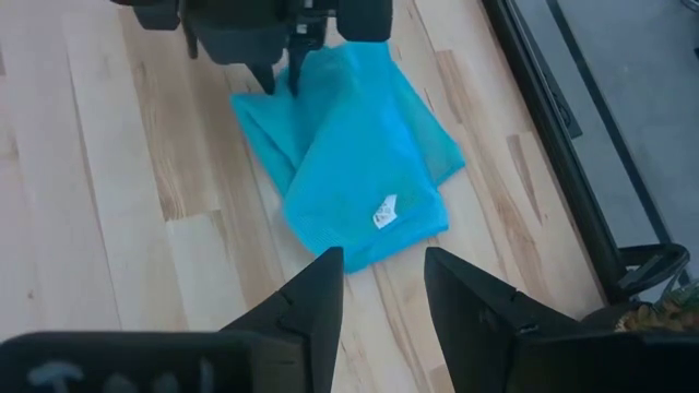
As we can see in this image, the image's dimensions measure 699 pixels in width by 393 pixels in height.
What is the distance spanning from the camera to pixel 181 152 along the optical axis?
29.9cm

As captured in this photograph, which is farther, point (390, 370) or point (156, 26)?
point (390, 370)

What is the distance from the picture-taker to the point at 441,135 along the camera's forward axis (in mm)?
370

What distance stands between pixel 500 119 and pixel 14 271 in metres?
0.458

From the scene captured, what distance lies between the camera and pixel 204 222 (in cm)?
29.0

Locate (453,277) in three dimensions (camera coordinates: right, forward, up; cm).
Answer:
(2.4, 8.3, -1.9)

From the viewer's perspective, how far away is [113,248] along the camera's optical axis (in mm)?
268

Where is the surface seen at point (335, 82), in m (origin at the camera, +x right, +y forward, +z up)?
(-0.014, 0.335, 0.110)

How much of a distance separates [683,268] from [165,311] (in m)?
0.488

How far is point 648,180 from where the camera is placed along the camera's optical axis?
1682 mm

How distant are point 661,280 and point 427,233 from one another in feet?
0.803

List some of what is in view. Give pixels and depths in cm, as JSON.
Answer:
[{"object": "white tag", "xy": [384, 213], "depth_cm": 31.7}, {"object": "towel", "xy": [352, 153], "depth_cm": 32.1}]

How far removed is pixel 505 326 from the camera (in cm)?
6.2

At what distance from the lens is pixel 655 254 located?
385 mm

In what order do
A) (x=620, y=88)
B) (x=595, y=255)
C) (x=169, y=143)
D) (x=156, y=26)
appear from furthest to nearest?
(x=620, y=88) > (x=595, y=255) > (x=169, y=143) > (x=156, y=26)

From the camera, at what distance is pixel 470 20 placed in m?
0.428

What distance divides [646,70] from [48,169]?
2.520 metres

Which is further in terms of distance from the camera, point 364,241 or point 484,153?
point 484,153
